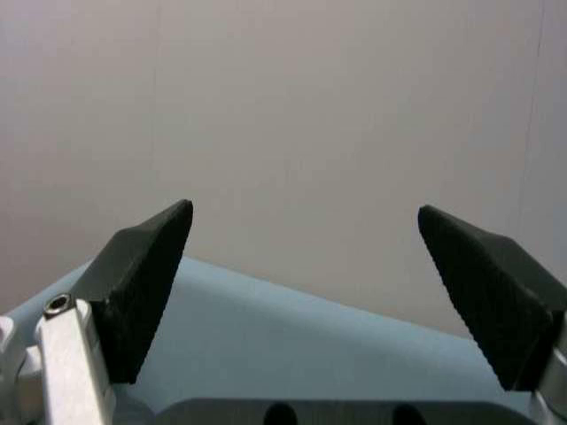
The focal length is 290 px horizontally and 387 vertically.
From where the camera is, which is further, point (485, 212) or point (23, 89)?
point (23, 89)

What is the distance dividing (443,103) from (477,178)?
16.2 centimetres

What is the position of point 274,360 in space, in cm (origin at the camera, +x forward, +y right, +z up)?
(77.8, -1.9, -29.8)

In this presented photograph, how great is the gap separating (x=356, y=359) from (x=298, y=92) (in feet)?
1.87

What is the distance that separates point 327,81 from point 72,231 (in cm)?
116.7

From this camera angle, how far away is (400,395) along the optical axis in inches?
25.67

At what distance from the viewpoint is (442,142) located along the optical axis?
72.2cm

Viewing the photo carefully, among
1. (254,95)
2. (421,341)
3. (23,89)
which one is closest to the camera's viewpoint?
(421,341)

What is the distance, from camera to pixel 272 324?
0.78m

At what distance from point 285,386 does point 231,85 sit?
0.70m

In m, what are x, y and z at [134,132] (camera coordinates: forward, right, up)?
(1.081, -0.555, 0.233)

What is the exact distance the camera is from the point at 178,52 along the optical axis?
0.99 meters

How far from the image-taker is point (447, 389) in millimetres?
617

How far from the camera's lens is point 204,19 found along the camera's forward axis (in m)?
0.95

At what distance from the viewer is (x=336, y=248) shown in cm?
83.2

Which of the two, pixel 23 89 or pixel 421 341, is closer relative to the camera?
pixel 421 341

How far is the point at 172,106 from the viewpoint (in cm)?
101.4

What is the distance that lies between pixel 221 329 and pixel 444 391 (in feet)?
1.87

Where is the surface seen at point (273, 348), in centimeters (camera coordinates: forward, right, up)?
(77.8, -2.1, -27.2)

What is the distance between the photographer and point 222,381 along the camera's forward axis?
84.3 cm

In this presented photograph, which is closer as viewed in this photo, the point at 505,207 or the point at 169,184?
the point at 505,207

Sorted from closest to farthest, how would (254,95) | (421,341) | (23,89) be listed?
(421,341) → (254,95) → (23,89)

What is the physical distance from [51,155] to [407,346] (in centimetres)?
149.1
